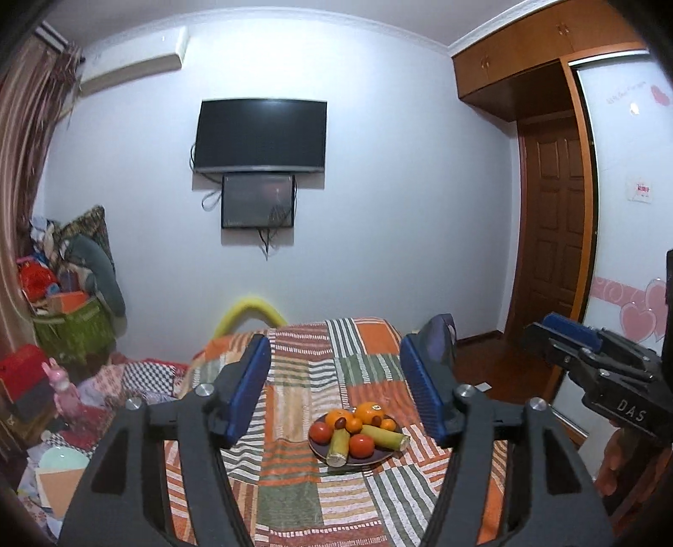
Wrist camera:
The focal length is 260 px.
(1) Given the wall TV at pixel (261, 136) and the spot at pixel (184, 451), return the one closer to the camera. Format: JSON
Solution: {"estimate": "spot at pixel (184, 451)"}
